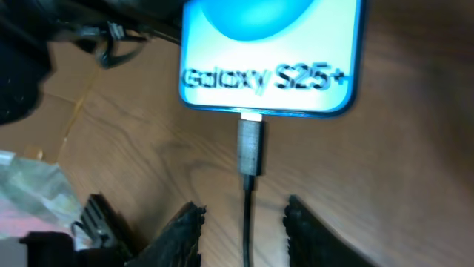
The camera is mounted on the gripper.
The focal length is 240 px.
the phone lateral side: right
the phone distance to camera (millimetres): 90
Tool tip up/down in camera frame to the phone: up
